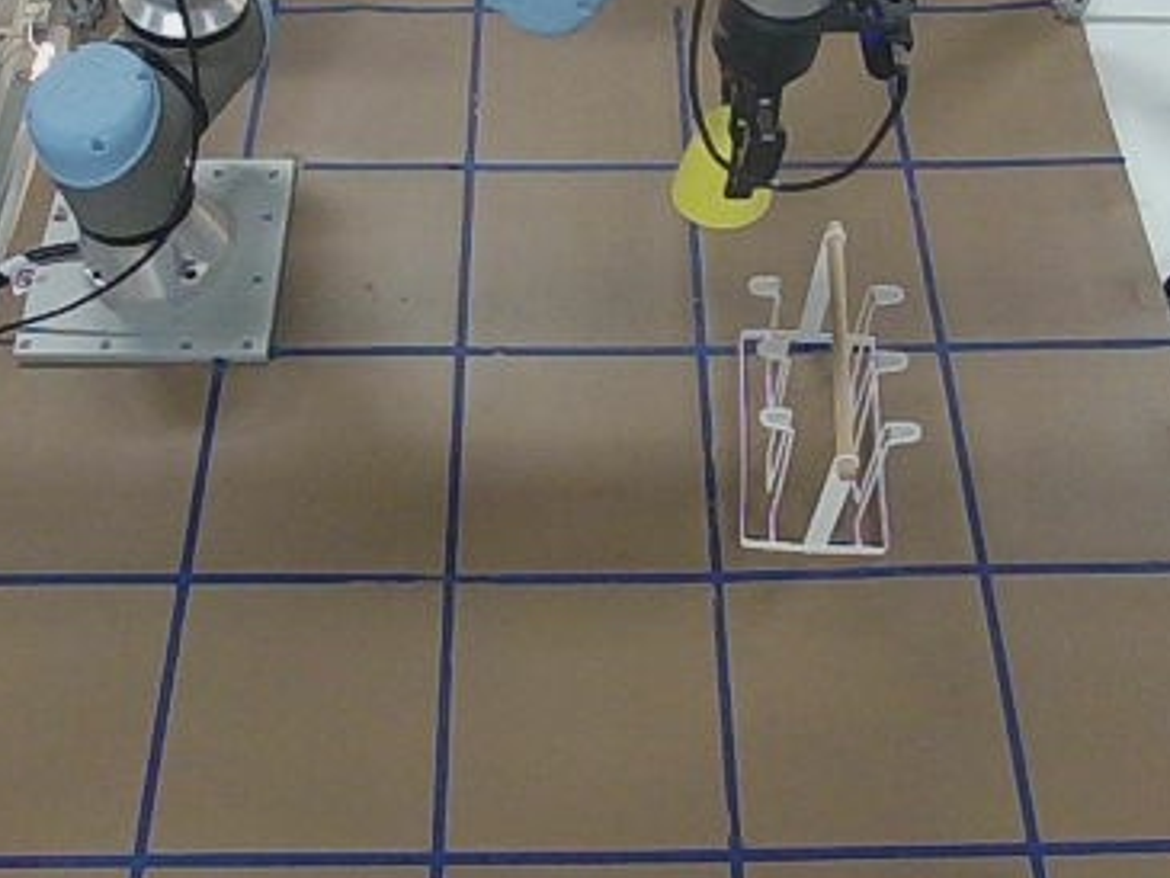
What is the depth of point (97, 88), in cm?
103.2
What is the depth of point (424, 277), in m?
1.226
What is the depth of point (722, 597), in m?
1.053
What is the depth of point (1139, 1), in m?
1.524
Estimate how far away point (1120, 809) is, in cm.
95.8
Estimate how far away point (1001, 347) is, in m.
1.180
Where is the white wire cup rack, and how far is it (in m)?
(809, 392), 1.146 m
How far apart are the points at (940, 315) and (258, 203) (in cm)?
72.3
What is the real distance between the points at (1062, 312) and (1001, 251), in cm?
8.9
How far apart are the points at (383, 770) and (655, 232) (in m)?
0.609
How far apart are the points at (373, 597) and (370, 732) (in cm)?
11.9
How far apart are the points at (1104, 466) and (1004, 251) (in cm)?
25.3
